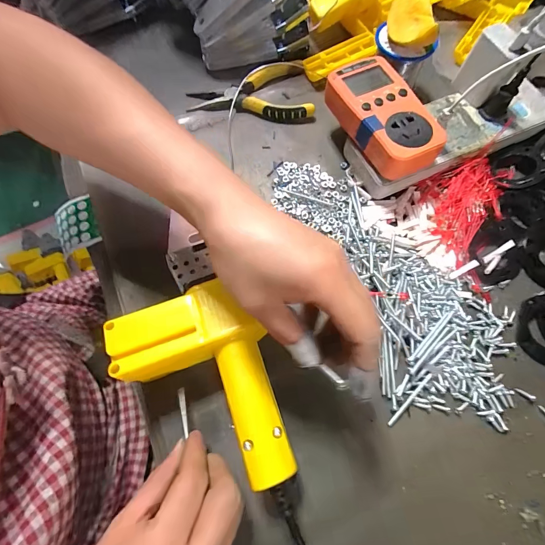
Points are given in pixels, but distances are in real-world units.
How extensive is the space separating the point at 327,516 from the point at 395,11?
0.462m

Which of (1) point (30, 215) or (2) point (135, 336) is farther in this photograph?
(1) point (30, 215)

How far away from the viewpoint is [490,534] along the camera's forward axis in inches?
9.06

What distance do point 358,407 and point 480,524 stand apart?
0.378 feet

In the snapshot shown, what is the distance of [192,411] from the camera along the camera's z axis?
0.851 feet

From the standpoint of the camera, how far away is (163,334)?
0.754 ft

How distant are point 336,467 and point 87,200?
355mm

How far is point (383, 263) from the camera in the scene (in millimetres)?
293

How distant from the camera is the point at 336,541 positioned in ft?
0.760

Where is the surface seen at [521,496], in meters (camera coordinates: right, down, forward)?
(0.189, 0.170, 0.236)

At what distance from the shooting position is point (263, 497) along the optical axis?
9.49 inches

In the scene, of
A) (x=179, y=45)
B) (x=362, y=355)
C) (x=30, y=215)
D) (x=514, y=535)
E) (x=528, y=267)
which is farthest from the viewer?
(x=30, y=215)

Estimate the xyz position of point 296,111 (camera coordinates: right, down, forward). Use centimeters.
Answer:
(2.8, -19.0, 35.2)

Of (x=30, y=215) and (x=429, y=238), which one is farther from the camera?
(x=30, y=215)

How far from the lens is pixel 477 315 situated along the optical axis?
0.913 feet

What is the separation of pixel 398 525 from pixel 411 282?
18.9 cm

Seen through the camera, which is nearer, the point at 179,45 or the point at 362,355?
the point at 362,355

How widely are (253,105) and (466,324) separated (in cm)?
32.6

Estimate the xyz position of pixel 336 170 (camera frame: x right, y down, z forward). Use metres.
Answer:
(0.074, -0.118, 0.349)

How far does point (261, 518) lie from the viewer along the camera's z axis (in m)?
0.237

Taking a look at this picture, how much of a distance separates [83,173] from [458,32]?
0.497 m

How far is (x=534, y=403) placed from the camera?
25.7cm

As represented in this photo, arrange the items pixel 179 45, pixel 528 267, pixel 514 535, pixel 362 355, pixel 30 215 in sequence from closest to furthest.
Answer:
pixel 362 355
pixel 514 535
pixel 528 267
pixel 179 45
pixel 30 215
